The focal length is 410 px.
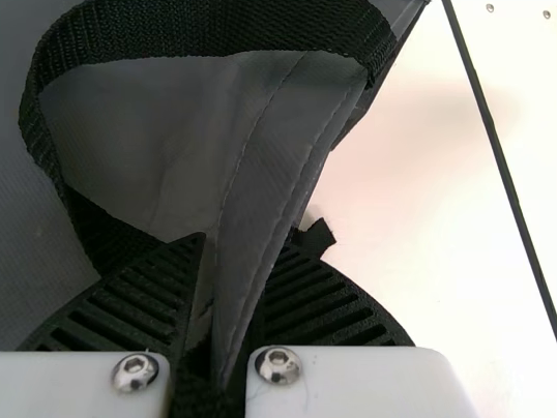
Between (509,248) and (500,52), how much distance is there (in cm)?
27.5

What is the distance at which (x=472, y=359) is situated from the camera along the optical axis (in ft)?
1.352

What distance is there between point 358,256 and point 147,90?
238 mm

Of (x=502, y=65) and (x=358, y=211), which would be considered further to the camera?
(x=502, y=65)

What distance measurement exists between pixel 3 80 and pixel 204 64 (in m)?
0.108

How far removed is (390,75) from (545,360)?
0.362 metres

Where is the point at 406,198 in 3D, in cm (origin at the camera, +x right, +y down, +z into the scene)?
(13.0, -1.1, 42.0)

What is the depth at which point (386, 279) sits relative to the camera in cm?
38.6

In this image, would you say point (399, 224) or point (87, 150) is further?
point (399, 224)

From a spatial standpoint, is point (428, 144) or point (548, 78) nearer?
point (428, 144)

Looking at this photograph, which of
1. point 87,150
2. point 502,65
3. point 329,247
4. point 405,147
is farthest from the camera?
point 502,65

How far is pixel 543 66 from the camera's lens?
23.63 inches

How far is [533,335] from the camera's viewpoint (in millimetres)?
461

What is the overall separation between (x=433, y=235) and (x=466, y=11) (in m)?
0.326

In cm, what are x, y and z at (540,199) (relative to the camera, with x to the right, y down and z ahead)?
(33.2, -1.2, 52.5)

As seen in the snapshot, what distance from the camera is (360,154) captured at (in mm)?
406

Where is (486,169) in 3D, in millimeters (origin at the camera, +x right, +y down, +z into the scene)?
(246, -47, 489)

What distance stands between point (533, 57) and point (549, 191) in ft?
0.672

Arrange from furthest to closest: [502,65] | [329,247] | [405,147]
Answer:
[502,65] → [405,147] → [329,247]

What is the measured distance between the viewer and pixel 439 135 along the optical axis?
0.465m

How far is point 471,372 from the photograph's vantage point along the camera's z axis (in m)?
0.408

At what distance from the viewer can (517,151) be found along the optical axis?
52.6 centimetres

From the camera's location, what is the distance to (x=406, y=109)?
45.0cm
